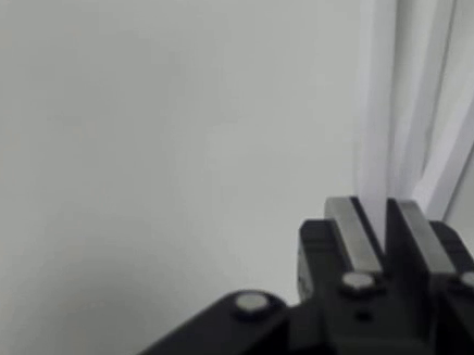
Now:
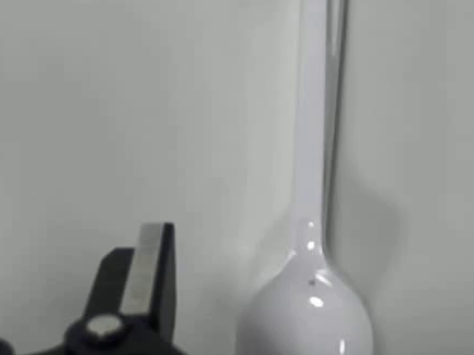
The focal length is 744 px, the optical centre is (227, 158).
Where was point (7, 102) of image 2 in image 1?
[86, 94]
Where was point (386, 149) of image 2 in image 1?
[459, 178]
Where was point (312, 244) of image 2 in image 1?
hidden
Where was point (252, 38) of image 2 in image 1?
[340, 55]
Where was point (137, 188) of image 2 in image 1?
[205, 191]
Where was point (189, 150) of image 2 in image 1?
[262, 159]
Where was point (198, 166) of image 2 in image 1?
[268, 176]
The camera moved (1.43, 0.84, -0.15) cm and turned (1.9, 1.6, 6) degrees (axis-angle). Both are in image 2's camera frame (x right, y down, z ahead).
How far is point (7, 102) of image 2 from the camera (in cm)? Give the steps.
Match in image 1: (86, 94)
Lens distortion: small
With the camera's turn undone = (86, 94) rotated by (-1.9, -1.6, -6) degrees = (60, 135)
Parallax in x = 60 − 7 = 53 px
Pixels from centre = 60 − 227 = -167 px
Depth = (focal length × move right − pixels from centre × move ahead) ÷ parallax = (744 × 1.43 − (-167) × (-0.15)) ÷ 53 = (1063.92 − 25.05) ÷ 53 = 1038.87 ÷ 53 = 19.6 cm
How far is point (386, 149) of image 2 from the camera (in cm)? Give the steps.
Match in image 1: (459, 178)
Lens distortion: small
With the camera's turn undone = (459, 178) rotated by (-1.9, -1.6, -6) degrees = (439, 179)
Parallax in x = 439 − 386 = 53 px
Pixels from centre = 439 − 227 = 212 px
Depth = (focal length × move right − pixels from centre × move ahead) ÷ parallax = (744 × 1.43 − 212 × (-0.15)) ÷ 53 = (1063.92 − (-31.8)) ÷ 53 = 1095.72 ÷ 53 = 20.7 cm
